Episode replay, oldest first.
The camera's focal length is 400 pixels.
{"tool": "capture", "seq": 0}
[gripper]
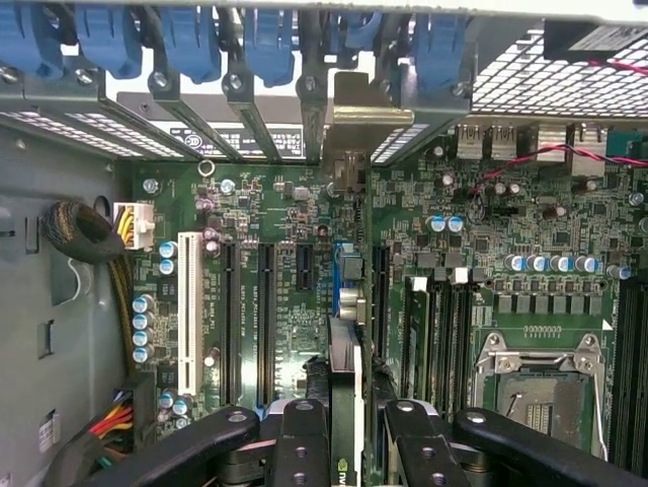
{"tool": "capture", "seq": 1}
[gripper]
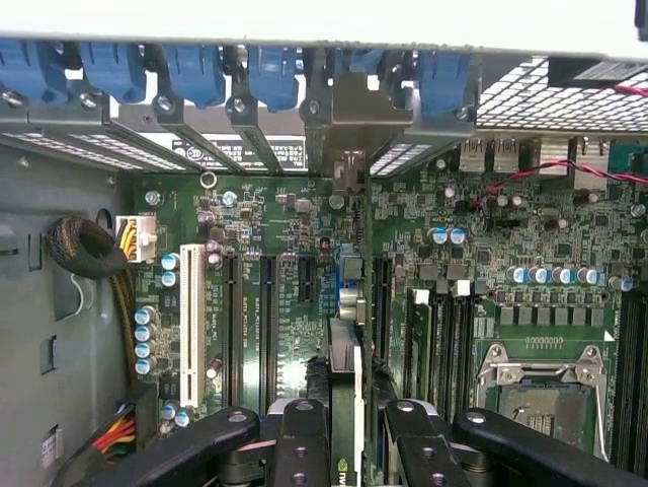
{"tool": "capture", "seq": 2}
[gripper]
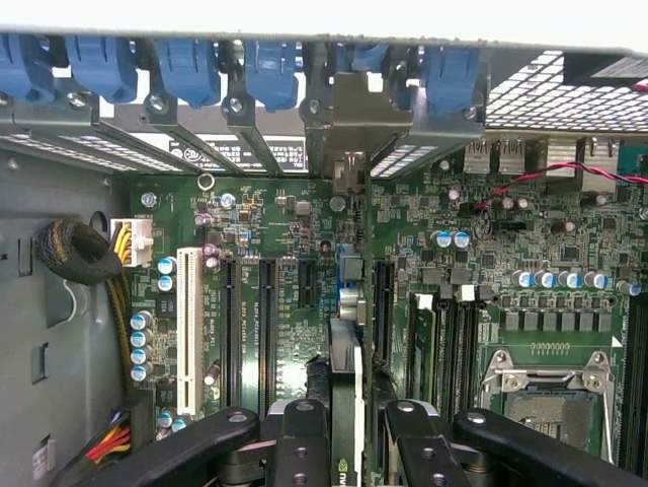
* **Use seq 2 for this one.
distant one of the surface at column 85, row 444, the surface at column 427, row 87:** the surface at column 85, row 444
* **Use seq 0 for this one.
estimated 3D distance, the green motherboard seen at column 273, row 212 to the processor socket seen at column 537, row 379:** 7.0 inches
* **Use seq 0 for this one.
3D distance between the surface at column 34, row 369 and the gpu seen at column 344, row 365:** 4.8 inches
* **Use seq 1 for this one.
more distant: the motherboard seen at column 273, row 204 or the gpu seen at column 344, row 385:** the motherboard
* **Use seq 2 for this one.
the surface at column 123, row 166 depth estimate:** 7.2 inches
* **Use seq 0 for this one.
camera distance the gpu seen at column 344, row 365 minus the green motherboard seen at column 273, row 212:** -3.2 inches
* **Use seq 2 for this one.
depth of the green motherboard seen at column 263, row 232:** 8.4 inches
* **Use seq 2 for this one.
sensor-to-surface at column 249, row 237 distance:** 8.4 inches
